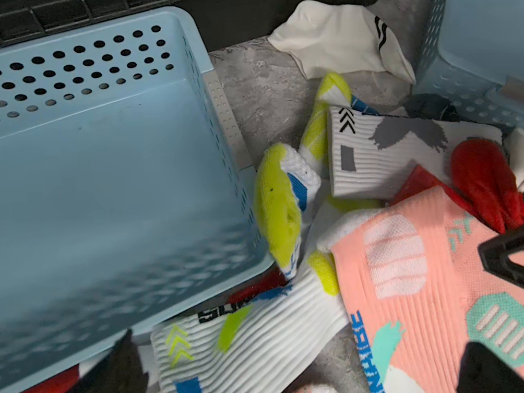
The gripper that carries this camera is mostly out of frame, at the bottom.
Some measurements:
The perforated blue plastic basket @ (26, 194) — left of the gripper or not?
Yes.

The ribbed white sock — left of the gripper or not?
Yes.

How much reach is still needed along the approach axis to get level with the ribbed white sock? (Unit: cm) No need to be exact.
Roughly 9 centimetres.

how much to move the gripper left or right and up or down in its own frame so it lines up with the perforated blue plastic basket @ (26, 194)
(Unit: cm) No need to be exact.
Left 24 centimetres and down 7 centimetres.

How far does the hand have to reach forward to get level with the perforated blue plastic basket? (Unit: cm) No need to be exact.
Roughly 20 centimetres.

